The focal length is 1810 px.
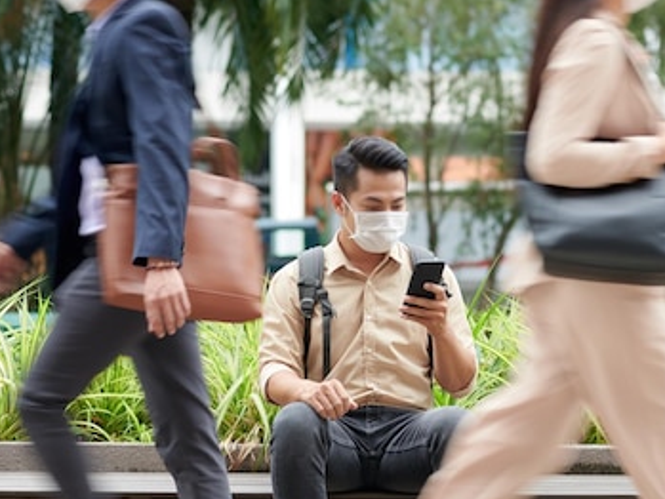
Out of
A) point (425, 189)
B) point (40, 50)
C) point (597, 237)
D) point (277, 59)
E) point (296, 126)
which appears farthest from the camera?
point (296, 126)

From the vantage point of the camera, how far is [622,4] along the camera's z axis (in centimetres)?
397

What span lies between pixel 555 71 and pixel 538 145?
0.54 feet

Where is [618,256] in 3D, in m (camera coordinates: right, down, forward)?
(0.57, 0.01, 3.61)

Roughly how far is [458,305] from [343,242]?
15.8 inches

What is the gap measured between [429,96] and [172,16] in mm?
28442

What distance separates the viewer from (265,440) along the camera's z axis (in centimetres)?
581

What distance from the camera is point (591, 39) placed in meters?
3.78

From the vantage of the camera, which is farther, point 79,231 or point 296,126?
point 296,126

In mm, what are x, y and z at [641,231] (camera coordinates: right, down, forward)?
(619, -36, 3616)

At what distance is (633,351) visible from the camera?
3720 mm

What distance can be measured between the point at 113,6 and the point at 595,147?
1.43m

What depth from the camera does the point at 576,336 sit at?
3759mm

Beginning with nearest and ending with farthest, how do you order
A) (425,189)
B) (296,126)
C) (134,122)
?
(134,122) → (425,189) → (296,126)

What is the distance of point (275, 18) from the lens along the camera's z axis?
42.2 feet

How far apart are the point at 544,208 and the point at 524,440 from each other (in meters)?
0.51

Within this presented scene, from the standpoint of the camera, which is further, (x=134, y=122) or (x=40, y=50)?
(x=40, y=50)

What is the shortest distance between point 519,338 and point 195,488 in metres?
2.27

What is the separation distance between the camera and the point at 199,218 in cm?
442

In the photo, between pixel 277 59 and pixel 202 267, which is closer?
pixel 202 267

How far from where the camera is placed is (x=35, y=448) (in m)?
4.45

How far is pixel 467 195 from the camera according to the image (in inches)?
1301

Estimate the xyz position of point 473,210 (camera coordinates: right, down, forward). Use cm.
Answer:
(259, -72, 3317)
